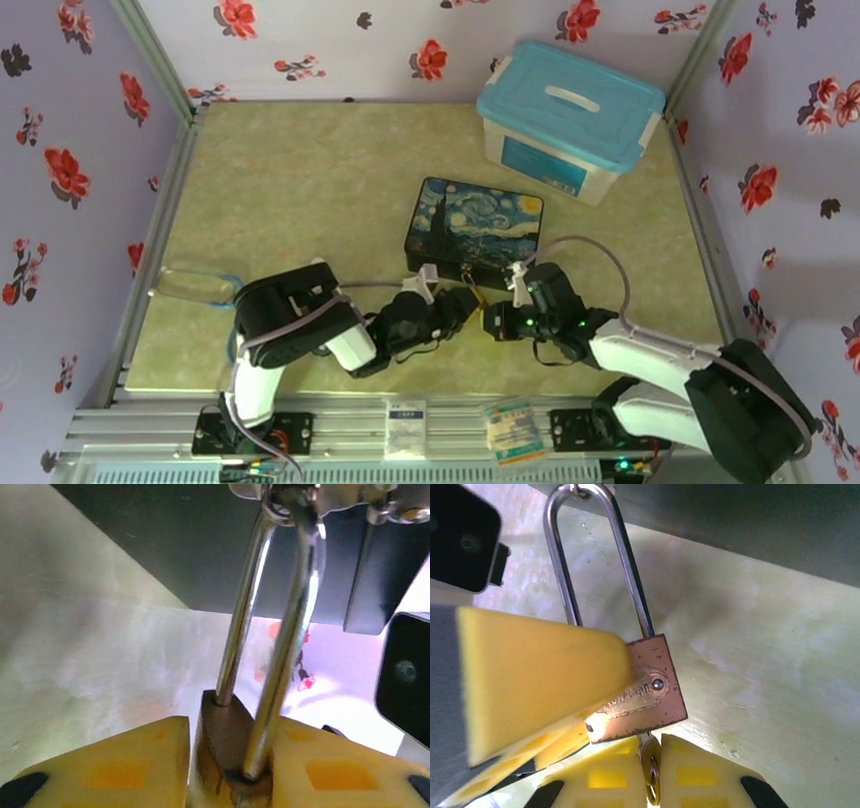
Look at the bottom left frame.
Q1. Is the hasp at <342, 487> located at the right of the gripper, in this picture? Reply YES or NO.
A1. YES

